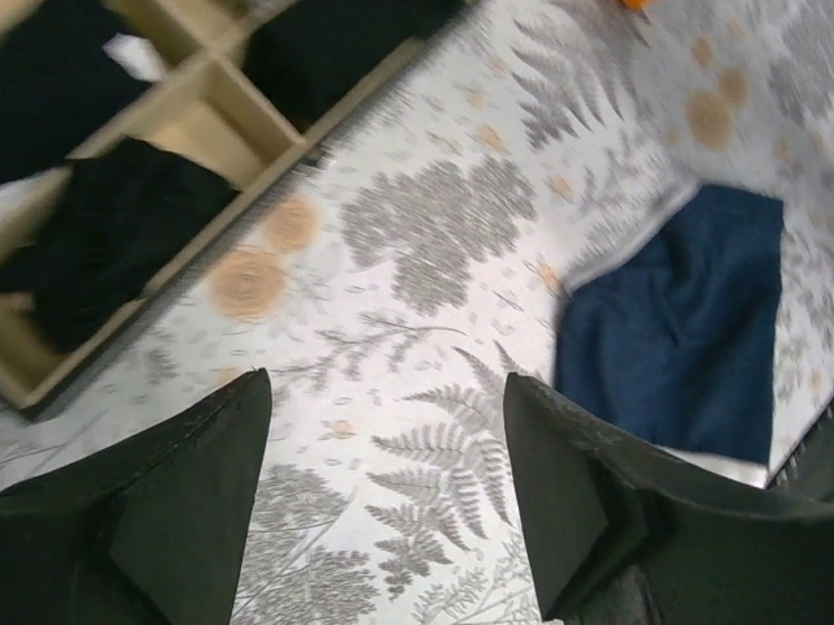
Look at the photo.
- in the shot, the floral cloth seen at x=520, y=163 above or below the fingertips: above
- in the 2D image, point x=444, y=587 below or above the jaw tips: below
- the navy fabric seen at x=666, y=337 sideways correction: 18.4 cm to the right
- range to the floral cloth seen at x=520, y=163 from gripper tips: 25.8 cm
